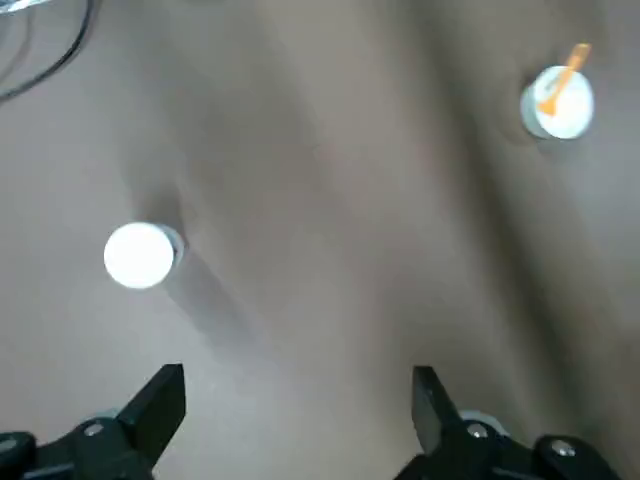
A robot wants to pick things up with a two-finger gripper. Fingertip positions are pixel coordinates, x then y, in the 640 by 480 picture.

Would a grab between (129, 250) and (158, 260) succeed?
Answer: No

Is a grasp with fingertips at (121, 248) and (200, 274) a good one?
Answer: No

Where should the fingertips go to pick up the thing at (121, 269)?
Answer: [[126, 215], [162, 290]]

